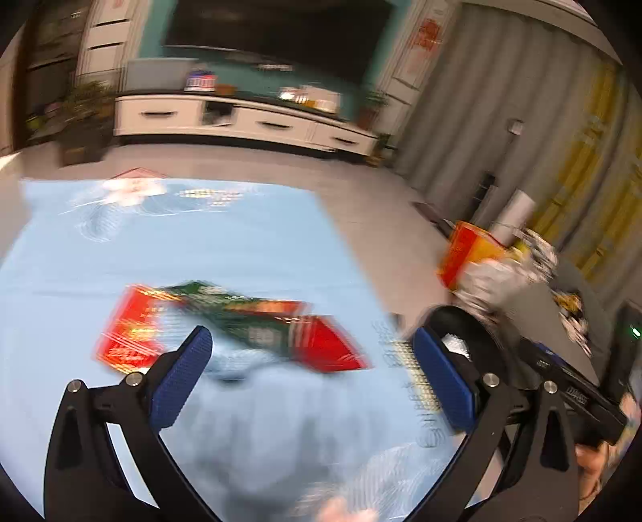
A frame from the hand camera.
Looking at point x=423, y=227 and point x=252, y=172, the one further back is point x=423, y=227.
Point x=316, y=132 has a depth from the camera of 170.8 cm.
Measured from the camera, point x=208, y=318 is 20.2 cm away.
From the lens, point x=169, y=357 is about 7.5 cm away.
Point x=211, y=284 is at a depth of 26.2 cm.
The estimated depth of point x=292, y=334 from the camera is 19.8 cm.
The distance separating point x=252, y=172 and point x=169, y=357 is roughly 145.7 cm.
